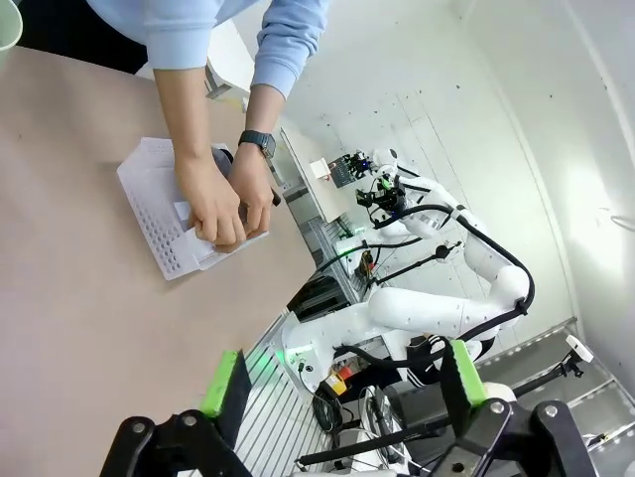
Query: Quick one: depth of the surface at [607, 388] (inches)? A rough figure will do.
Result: 91 in from the camera.
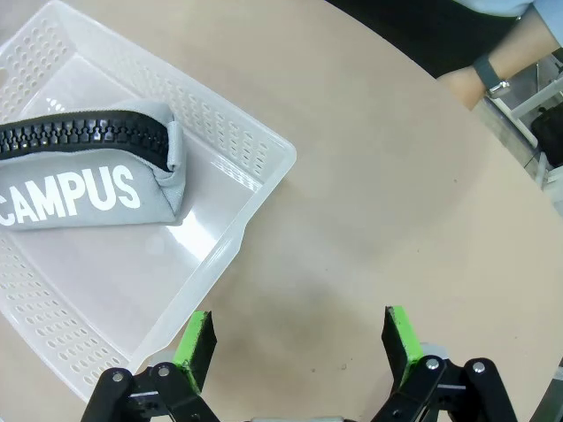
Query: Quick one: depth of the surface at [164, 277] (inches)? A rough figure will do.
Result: 10 in from the camera.
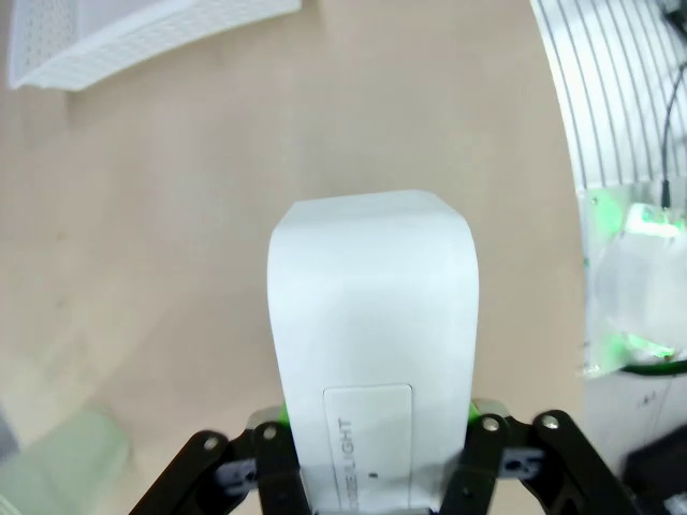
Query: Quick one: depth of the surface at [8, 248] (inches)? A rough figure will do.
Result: 11 in from the camera.
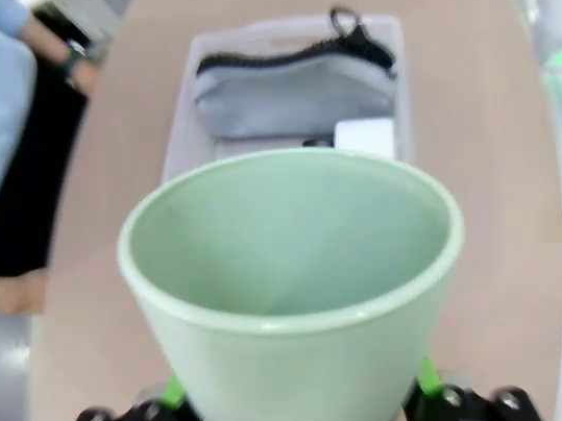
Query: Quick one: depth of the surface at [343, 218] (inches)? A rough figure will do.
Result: 5 in from the camera.
